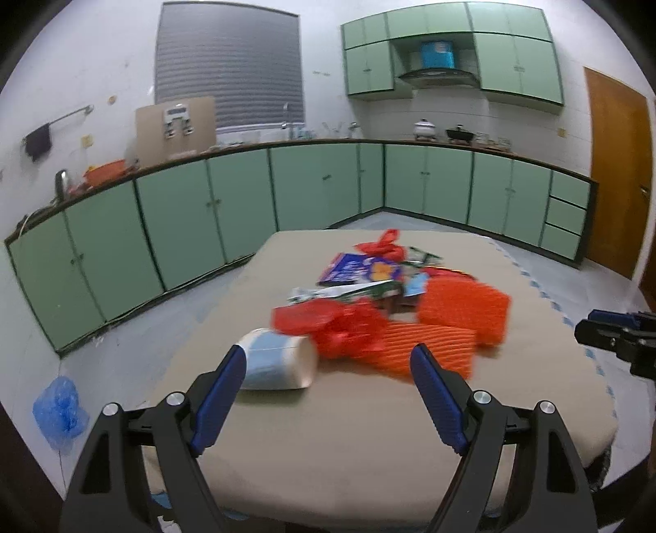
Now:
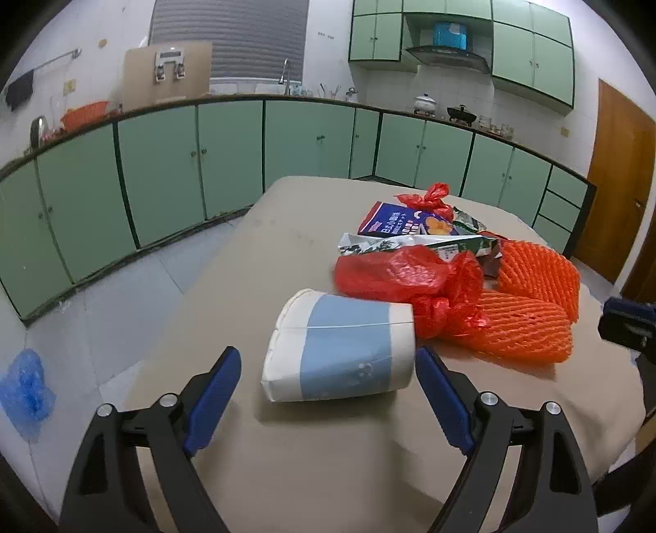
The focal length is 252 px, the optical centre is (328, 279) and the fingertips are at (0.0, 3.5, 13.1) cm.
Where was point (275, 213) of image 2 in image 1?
[260, 270]
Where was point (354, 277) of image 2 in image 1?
[282, 321]
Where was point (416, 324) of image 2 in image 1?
[319, 349]
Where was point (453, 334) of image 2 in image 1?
[353, 356]
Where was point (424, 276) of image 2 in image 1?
[323, 318]
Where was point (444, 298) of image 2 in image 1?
[345, 331]
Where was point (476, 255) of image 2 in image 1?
[381, 297]
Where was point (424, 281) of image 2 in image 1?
[322, 321]
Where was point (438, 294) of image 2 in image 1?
[339, 329]
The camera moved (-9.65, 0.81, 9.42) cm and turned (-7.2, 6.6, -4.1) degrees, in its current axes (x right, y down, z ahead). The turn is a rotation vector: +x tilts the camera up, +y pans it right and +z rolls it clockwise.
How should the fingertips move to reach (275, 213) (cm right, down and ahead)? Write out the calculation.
Match in image 1: (260, 270)
Lens distortion: small
With the camera's turn undone = (260, 270) rotated by (7.2, -6.6, 4.1) degrees = (229, 231)
Parallax in x = 229 - 275 = -46 px
Pixels from centre = 229 - 328 = -99 px
Depth = (focal length * move right - pixels from centre * move ahead) / parallax = (252 * (-9.65) - (-99) * 9.42) / (-46) = (-2431.8 - (-932.58)) / (-46) = -1499.22 / (-46) = 32.6 cm
Right of the camera: about -7.1 cm
Down from the camera: about -8.9 cm
Offset = (right, down, depth) - fingertips = (-7.1, -8.9, 32.6) - (0.0, 3.5, 13.1) = (-7.1, -12.4, 19.5) cm
Would the fingertips close on that exact spot? no
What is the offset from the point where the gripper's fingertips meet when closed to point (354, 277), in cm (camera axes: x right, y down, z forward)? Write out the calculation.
Match in image 1: (282, 321)
Lens distortion: small
With the camera's turn undone = (282, 321) rotated by (7.2, -6.6, 4.1) degrees = (250, 285)
Parallax in x = 250 - 354 = -104 px
Pixels from centre = 250 - 328 = -78 px
Depth = (focal length * move right - pixels from centre * move ahead) / parallax = (252 * (-9.65) - (-78) * 9.42) / (-104) = (-2431.8 - (-734.76)) / (-104) = -1697.04 / (-104) = 16.3 cm
Right of the camera = (x - centre x) * depth / focal length = (354 - 328) * 16.3 / 252 = 1.7 cm
Down from the camera = (y - centre y) * depth / focal length = (277 - 279) * 16.3 / 252 = -0.1 cm
Offset = (right, down, depth) - fingertips = (1.7, -0.1, 16.3) - (0.0, 3.5, 13.1) = (1.7, -3.6, 3.2) cm
Would the fingertips close on that exact spot? no
